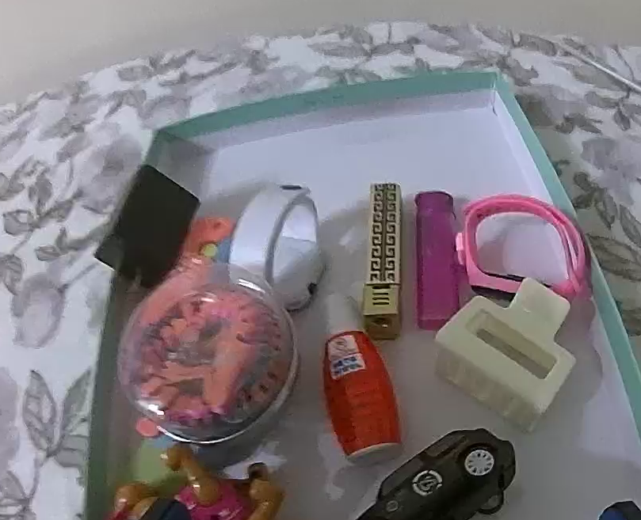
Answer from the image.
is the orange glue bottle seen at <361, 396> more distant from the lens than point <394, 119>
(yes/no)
no

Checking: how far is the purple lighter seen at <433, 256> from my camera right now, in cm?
Somewhere near 22.8 cm.

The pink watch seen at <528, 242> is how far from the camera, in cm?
Roughly 23.5 cm.

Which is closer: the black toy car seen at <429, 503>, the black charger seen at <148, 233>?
That's the black toy car.

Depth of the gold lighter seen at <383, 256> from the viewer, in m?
Around 0.220 m.

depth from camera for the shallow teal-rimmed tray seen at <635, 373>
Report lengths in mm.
Close to 157 mm.

